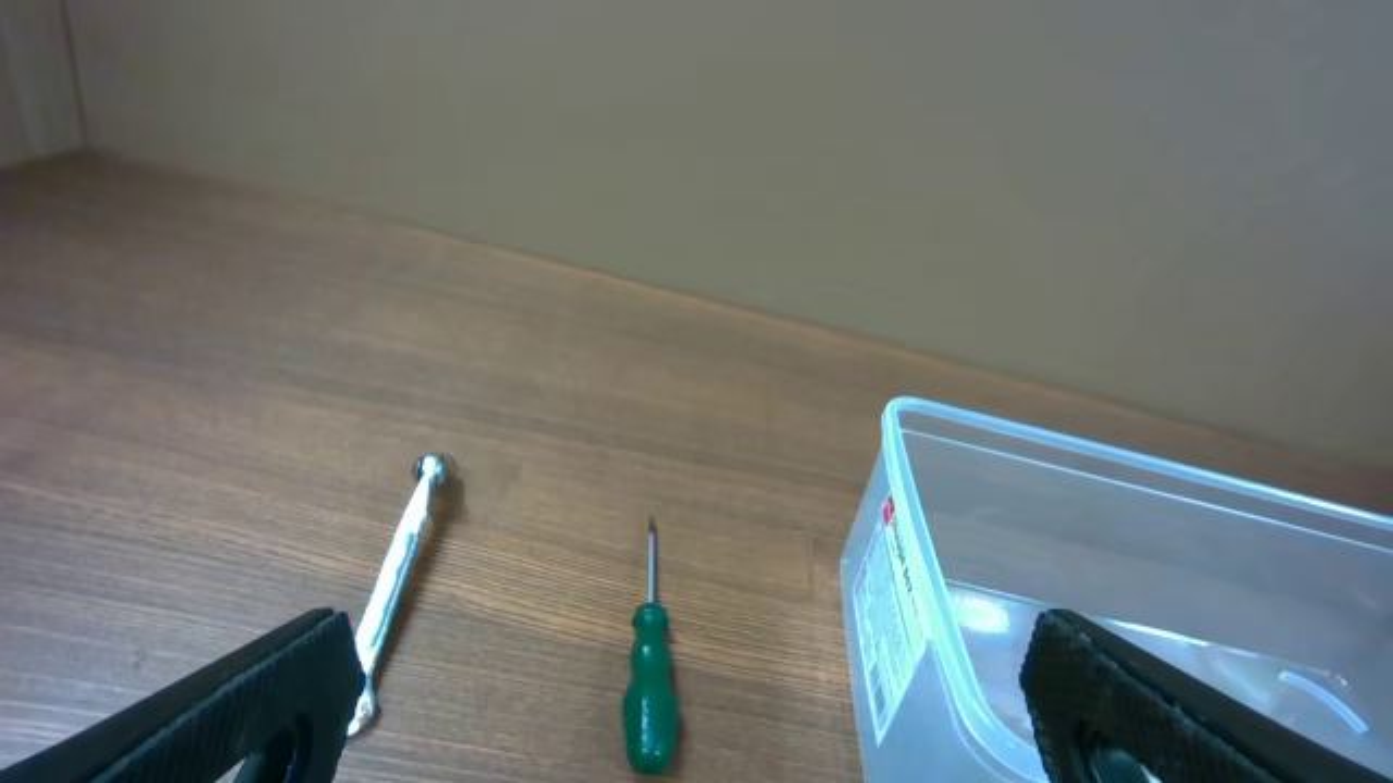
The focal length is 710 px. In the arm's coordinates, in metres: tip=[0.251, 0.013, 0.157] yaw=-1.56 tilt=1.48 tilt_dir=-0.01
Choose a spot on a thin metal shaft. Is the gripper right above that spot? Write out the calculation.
Thin metal shaft: pixel (649, 518)
Spot straight below the gripper: below the picture
Error right in the picture ≈ 0.014 m
Error up in the picture ≈ 0.215 m
Picture right, in the arm's axes = (cos(yaw), sin(yaw)) = (cos(-1.56), sin(-1.56)) = (0.011, -1.000)
Picture up, in the arm's axes = (-sin(yaw), cos(yaw)) = (1.000, 0.011)
Move = error right × picture right + error up × picture up = 0.014 × (0.011, -1.000) + 0.215 × (1.000, 0.011) = (0.215, -0.012) m
New position = tip + move = (0.251, 0.013) + (0.215, -0.012) = (0.466, 0.001) m
Distance to move = √(0.215² + (-0.012)²) = 0.215 m
Lined up (within 0.02 m)? 0.215 ≥ 0.02, so no
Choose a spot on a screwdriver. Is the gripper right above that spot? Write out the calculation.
Screwdriver: pixel (649, 697)
Spot straight below the gripper: below the picture
Error right in the picture ≈ 0.018 m
Error up in the picture ≈ 0.101 m
Picture right, in the arm's axes = (cos(yaw), sin(yaw)) = (cos(-1.56), sin(-1.56)) = (0.011, -1.000)
Picture up, in the arm's axes = (-sin(yaw), cos(yaw)) = (1.000, 0.011)
Move = error right × picture right + error up × picture up = 0.018 × (0.011, -1.000) + 0.101 × (1.000, 0.011) = (0.101, -0.017) m
New position = tip + move = (0.251, 0.013) + (0.101, -0.017) = (0.352, -0.004) m
Distance to move = √(0.101² + (-0.017)²) = 0.102 m
Lined up (within 0.02 m)? 0.102 ≥ 0.02, so no
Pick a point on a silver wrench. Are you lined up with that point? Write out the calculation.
Silver wrench: pixel (438, 464)
Spot straight below the gripper: below the picture
Error right in the picture ≈ -0.092 m
Error up in the picture ≈ 0.206 m
Picture right, in the arm's axes = (cos(yaw), sin(yaw)) = (cos(-1.56), sin(-1.56)) = (0.011, -1.000)
Picture up, in the arm's axes = (-sin(yaw), cos(yaw)) = (1.000, 0.011)
Move = error right × picture right + error up × picture up = -0.092 × (0.011, -1.000) + 0.206 × (1.000, 0.011) = (0.205, 0.094) m
New position = tip + move = (0.251, 0.013) + (0.205, 0.094) = (0.456, 0.107) m
Distance to move = √(0.205² + 0.094²) = 0.226 m
Lined up (within 0.02 m)? 0.226 ≥ 0.02, so no
